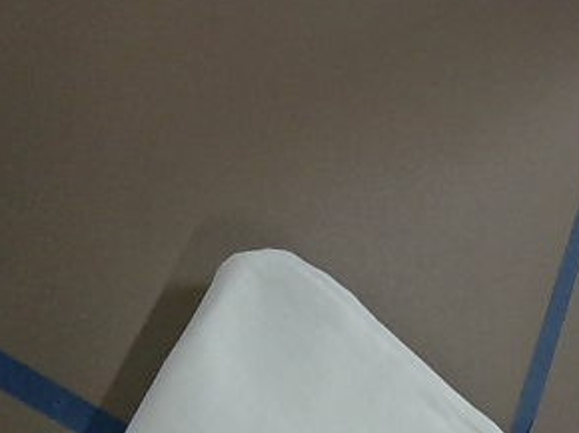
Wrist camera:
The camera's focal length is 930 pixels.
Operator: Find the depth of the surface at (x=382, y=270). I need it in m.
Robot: 0.361 m
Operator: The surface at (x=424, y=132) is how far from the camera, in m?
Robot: 0.392 m
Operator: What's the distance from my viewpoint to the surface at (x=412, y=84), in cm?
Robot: 39.7 cm
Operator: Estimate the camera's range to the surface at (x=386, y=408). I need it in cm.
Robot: 34.0 cm
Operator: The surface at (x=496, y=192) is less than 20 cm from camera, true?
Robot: nope
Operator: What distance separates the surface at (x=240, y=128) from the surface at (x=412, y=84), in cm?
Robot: 8.7 cm
